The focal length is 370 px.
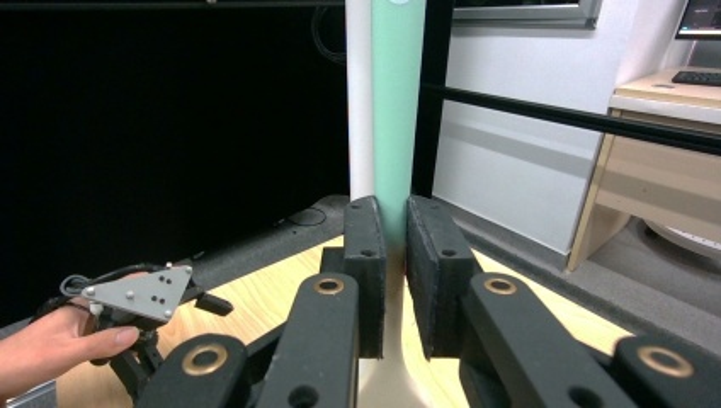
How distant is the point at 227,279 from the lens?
1.54 metres

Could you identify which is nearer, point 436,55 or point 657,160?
point 657,160

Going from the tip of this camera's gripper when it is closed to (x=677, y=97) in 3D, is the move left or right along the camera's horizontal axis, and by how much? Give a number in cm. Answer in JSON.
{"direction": "right", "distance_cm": 93.0}

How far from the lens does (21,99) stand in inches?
41.96

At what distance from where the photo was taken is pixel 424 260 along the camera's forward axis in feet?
0.27

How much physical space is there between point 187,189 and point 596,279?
5.595ft

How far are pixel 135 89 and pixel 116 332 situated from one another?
1173 mm

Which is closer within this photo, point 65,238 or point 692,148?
point 692,148

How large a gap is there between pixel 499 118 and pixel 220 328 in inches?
57.10

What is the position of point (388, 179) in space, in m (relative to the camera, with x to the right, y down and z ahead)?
(0.007, -0.006, 0.094)

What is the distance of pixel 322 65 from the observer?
65.92 inches

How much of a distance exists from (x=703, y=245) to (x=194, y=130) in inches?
81.97

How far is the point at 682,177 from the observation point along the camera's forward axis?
1.16m

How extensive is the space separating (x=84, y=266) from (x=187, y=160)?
530 millimetres

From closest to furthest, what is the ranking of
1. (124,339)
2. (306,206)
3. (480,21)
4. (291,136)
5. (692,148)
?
(124,339), (692,148), (480,21), (291,136), (306,206)

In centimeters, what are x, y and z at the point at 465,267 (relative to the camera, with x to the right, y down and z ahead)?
(2.1, 1.3, 7.5)

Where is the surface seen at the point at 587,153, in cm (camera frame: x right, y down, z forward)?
(83.2, -18.2, 134.2)

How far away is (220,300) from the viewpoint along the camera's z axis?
0.44m

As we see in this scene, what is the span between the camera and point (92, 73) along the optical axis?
114.7 cm

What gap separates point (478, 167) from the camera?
1.76m

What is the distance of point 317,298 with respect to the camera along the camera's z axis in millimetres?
65

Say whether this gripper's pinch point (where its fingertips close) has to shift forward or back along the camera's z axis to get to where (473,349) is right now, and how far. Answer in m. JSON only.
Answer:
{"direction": "back", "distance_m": 0.040}

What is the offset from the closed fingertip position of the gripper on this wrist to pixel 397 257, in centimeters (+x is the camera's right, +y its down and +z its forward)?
(0.2, 0.9, -0.6)

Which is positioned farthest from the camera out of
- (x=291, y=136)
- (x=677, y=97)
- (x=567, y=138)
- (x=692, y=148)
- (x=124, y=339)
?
(x=291, y=136)

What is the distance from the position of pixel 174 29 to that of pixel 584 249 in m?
1.79

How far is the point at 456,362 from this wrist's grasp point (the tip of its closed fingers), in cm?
39.5
